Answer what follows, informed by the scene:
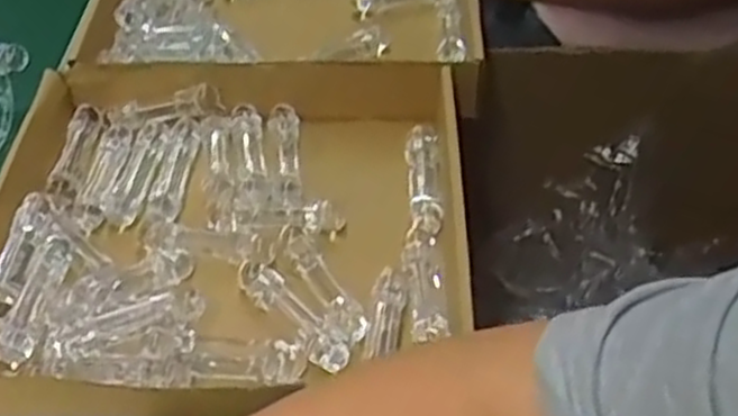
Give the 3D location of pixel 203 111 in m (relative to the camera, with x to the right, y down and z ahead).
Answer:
(-0.126, -0.073, 0.662)

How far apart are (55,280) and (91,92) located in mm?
179

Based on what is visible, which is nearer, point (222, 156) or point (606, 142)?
point (222, 156)

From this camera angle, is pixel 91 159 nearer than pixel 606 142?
Yes

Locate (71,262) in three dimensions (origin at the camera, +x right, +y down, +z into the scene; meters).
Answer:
(-0.196, 0.036, 0.571)

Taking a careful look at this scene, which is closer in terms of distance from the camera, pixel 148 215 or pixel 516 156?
pixel 148 215

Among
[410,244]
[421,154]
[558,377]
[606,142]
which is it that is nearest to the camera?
[558,377]

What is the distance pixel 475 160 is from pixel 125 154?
42.0cm

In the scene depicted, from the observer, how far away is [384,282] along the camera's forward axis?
22.00 inches

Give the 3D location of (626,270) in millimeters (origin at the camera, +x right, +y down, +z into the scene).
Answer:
(255, 61, 895)

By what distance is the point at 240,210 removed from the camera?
0.609m

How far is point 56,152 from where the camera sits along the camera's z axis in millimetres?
643

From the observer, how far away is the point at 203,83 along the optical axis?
0.658 m

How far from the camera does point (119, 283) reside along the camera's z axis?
1.834 feet

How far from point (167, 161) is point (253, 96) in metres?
0.082

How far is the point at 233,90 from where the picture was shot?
2.184 feet

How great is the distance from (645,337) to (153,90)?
17.52 inches

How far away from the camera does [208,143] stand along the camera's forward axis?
2.146ft

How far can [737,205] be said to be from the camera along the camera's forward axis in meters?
0.954

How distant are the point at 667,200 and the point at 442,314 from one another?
1.625 feet

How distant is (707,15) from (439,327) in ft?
1.600

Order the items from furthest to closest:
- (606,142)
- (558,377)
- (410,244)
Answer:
(606,142), (410,244), (558,377)

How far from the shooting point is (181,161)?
651 mm
